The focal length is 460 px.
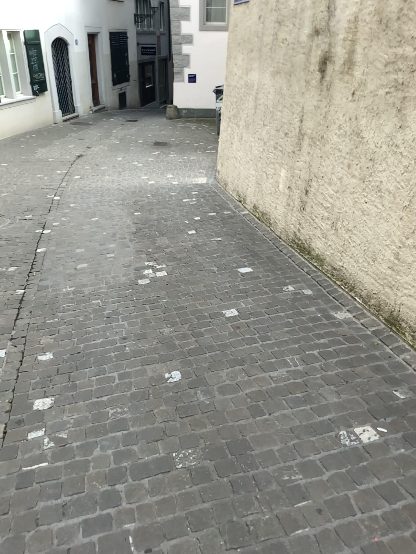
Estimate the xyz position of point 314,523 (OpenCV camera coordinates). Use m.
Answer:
(0.39, 0.92, 1.67)

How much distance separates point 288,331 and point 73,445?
1520mm

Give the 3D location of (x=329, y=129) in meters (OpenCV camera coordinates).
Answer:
(0.95, -1.10, 3.57)

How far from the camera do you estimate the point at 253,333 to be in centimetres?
302

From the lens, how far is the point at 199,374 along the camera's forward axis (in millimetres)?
2602

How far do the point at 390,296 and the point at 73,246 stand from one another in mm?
3259

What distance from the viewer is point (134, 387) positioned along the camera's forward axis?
2.51m

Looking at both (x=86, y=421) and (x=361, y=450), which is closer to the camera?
(x=361, y=450)

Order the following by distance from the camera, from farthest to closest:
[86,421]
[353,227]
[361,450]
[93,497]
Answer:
[353,227] > [86,421] > [361,450] > [93,497]

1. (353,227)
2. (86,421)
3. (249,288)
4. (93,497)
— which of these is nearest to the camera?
(93,497)

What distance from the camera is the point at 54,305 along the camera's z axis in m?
3.60

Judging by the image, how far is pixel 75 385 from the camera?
2.55 meters

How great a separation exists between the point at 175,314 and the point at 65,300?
97 centimetres

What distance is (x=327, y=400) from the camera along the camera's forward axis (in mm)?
2324

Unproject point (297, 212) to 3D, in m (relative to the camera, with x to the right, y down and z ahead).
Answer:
(0.84, -0.55, 4.30)

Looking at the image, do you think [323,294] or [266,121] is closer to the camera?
[323,294]

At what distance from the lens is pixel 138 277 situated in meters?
4.01

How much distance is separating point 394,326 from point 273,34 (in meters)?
3.31

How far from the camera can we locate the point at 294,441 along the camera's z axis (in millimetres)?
2059

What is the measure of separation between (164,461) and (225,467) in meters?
0.27

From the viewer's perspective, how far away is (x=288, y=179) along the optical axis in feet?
14.6

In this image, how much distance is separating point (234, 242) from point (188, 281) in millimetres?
1013

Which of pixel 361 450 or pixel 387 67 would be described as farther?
pixel 387 67
